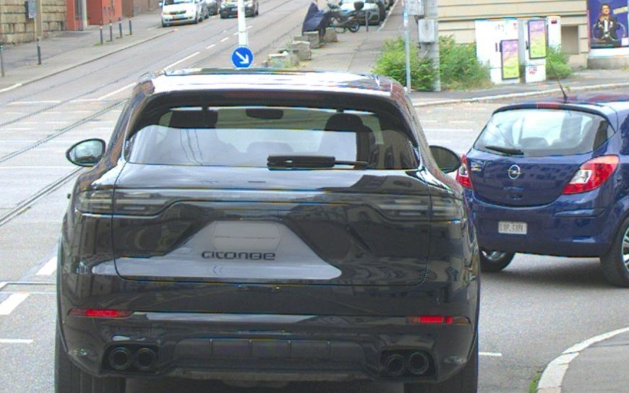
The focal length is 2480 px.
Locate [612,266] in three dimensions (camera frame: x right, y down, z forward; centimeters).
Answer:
(229, 53, 1903)

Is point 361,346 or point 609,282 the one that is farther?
point 609,282

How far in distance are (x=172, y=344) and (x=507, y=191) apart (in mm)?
9080

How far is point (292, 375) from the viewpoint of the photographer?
35.0 ft

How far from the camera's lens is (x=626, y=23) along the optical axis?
63.7m

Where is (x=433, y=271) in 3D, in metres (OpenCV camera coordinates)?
(0.51, 0.32, 10.58)

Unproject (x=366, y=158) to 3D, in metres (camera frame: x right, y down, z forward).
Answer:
(0.23, -0.16, 10.72)

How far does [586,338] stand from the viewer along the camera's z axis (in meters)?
16.1

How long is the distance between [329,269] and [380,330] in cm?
36

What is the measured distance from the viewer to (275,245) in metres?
10.6

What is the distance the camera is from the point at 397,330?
10.6m

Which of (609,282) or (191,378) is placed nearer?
(191,378)

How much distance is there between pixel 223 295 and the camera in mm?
10497

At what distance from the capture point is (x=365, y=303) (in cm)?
1058

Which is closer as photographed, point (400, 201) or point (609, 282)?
point (400, 201)

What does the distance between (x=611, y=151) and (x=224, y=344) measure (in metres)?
9.13

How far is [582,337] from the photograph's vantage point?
1616 cm

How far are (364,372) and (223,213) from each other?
2.97ft

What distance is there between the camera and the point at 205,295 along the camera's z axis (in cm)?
1050

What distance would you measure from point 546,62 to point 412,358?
47392 mm

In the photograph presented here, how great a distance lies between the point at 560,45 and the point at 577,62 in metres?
0.87
